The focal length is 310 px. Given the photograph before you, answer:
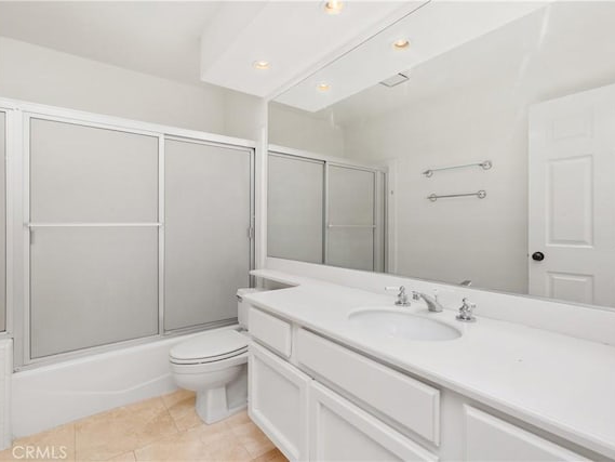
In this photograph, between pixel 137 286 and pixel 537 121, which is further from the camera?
pixel 137 286

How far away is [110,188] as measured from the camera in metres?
1.97

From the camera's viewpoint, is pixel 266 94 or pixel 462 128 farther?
pixel 266 94

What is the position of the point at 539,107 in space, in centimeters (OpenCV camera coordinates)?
(82, -43, 112)

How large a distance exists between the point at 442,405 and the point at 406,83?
1410mm

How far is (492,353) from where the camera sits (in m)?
0.89

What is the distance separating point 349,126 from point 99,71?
214 centimetres

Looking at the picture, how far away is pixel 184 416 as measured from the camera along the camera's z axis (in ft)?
6.13

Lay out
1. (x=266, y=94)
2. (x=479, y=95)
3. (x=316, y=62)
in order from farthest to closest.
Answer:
(x=266, y=94)
(x=316, y=62)
(x=479, y=95)

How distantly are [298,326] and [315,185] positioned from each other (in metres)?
1.17

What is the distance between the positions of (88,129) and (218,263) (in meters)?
1.22

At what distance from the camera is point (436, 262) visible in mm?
1445

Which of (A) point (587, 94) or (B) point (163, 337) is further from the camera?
(B) point (163, 337)

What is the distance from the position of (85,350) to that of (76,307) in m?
0.27

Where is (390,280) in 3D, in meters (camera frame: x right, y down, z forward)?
(0.42, 0.25, 1.58)

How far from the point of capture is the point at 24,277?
171cm

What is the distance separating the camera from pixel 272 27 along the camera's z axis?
1.59 meters

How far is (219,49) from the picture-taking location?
1845mm

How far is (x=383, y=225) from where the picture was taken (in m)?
1.69

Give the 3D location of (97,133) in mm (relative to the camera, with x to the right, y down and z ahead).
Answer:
(-1322, -613, 1922)

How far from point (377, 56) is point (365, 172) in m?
0.60

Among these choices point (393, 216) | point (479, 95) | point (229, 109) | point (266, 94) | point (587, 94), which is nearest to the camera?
point (587, 94)

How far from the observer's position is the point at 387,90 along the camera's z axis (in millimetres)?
1661
